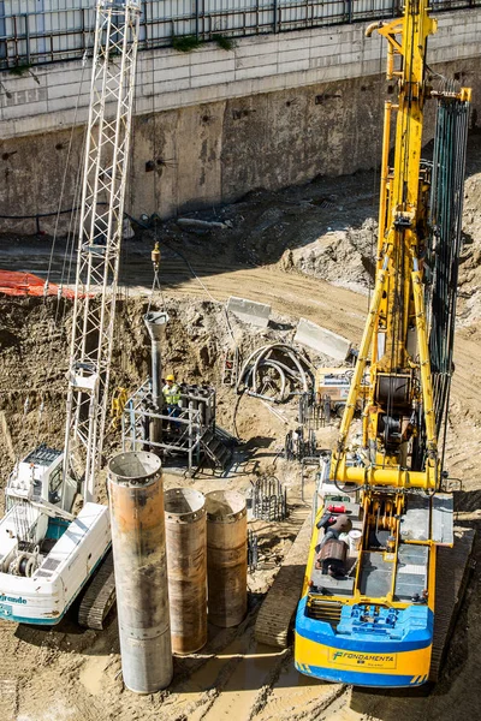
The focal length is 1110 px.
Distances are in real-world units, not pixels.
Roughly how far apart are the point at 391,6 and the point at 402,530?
32596mm

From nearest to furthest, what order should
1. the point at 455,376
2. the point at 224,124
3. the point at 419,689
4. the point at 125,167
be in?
the point at 419,689, the point at 125,167, the point at 455,376, the point at 224,124

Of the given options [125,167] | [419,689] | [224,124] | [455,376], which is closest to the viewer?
[419,689]

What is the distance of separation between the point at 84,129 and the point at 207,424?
530 inches

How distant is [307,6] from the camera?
45.8m

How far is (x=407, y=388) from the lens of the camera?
24.4 m

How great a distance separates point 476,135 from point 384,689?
3624cm

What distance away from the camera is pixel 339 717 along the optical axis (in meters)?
22.5

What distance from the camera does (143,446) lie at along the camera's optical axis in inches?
1248

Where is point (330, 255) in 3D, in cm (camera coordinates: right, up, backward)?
(327, 385, -4066)

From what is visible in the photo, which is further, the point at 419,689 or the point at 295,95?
the point at 295,95

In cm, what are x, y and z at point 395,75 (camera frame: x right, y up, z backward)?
(331, 612, -2383)

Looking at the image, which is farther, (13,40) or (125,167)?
(13,40)

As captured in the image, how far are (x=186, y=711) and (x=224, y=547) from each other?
3562 mm

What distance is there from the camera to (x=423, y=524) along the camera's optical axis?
23922 mm

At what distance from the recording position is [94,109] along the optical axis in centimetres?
3709

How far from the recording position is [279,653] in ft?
79.5

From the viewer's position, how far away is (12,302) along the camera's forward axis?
112ft

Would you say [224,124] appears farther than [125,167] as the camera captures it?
Yes

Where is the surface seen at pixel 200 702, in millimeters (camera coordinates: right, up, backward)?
(-835, -7088, -23047)

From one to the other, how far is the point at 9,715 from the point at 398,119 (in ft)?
49.4

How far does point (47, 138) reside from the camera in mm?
38844

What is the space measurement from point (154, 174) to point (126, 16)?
580 inches
